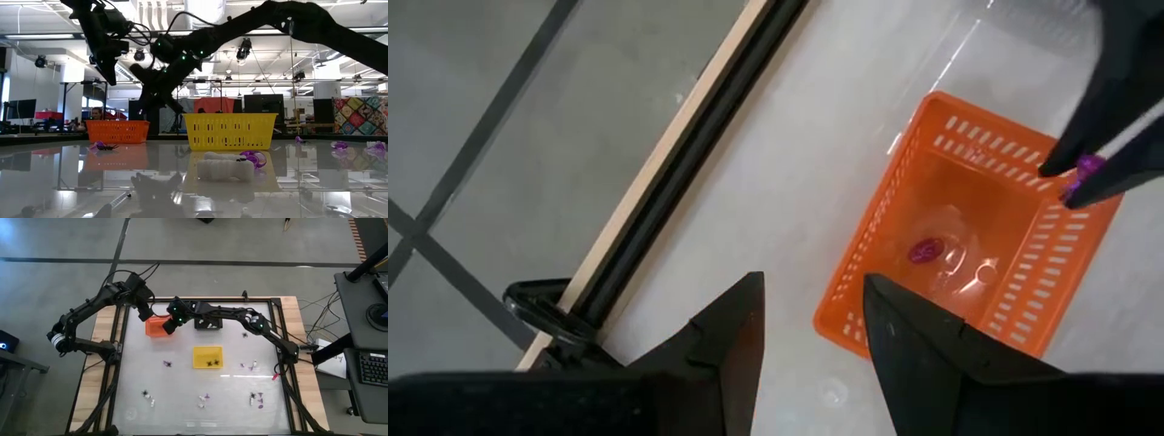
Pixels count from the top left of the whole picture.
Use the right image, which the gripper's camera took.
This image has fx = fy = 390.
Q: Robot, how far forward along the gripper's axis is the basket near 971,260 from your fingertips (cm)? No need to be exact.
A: It's 14 centimeters.
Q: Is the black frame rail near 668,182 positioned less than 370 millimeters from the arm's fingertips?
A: Yes.
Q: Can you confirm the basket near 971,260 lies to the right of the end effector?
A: Yes.
